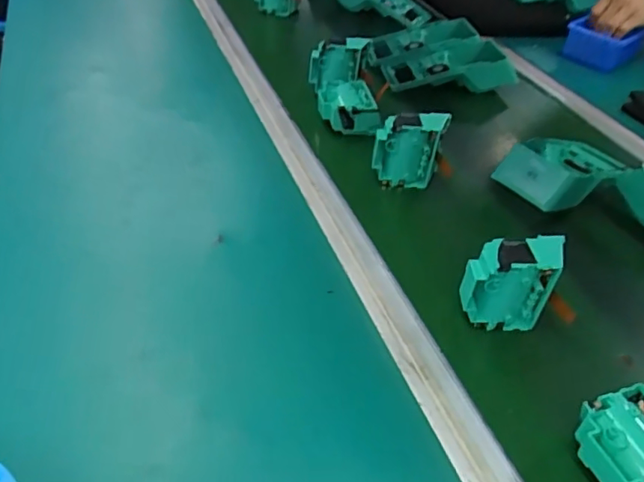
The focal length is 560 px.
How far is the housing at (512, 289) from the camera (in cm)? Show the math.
Edges: (461, 281), (557, 281)
Physical size ≈ 7.8 cm
Size in the image = 557 - 461 = 96 px
Distance from the camera = focal length * physical size / size in the image = 560 * 7.8 / 96 = 45.5 cm
